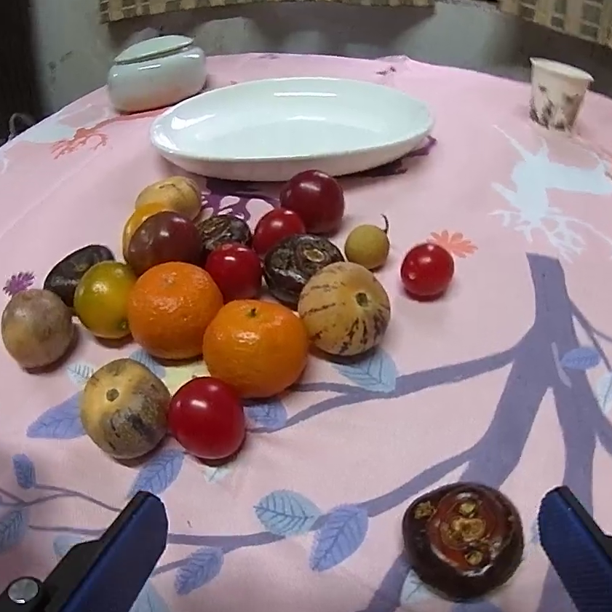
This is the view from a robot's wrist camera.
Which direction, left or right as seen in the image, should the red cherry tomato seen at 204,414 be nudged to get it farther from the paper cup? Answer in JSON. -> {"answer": "left"}
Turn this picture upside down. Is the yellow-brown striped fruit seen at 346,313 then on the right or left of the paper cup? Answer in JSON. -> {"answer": "right"}
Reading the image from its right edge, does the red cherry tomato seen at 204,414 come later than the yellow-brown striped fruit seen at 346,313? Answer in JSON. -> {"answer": "yes"}
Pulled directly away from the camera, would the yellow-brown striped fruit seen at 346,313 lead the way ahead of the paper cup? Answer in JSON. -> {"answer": "no"}
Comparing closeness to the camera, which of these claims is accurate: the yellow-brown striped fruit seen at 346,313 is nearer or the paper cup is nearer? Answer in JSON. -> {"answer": "the yellow-brown striped fruit is nearer"}
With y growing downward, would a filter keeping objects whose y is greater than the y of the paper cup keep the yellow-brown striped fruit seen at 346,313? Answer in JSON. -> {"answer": "yes"}
